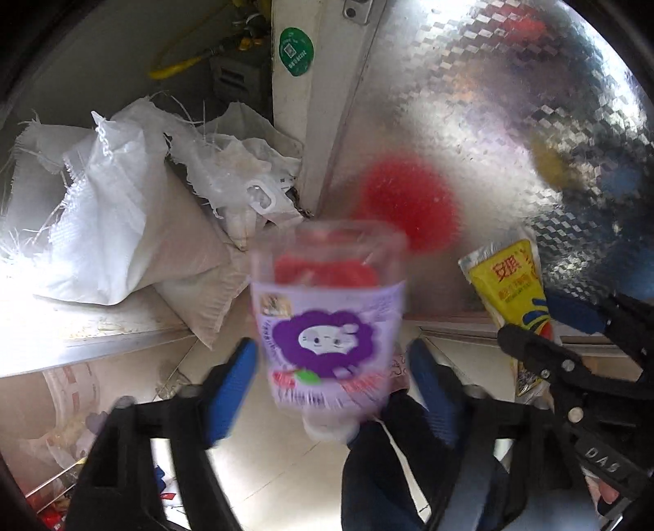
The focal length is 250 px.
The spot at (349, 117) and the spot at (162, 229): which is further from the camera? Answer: the spot at (162, 229)
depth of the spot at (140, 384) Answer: roughly 19.5 inches
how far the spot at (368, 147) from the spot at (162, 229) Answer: roughly 9.4 inches
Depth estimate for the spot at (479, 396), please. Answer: roughly 2.5 inches
